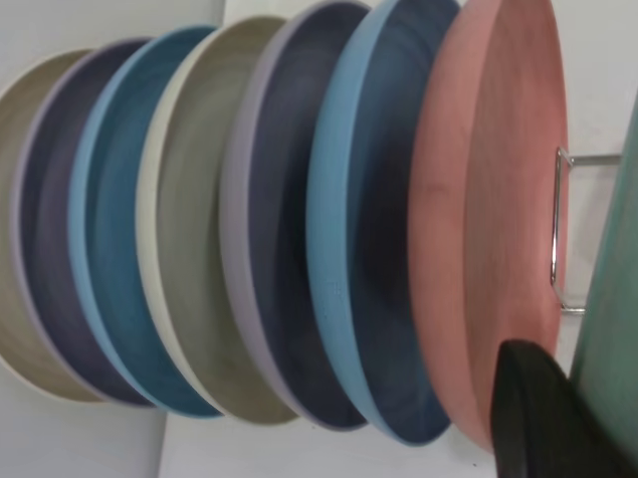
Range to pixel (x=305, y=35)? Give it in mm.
roughly 248 mm
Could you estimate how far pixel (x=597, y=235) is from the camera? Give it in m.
roughly 0.353 m
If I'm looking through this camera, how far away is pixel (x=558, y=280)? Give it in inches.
roughly 13.6 in
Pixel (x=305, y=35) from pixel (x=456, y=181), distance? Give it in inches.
roughly 4.1 in
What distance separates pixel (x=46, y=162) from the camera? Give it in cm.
roughly 27.5 cm
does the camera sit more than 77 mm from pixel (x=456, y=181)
yep
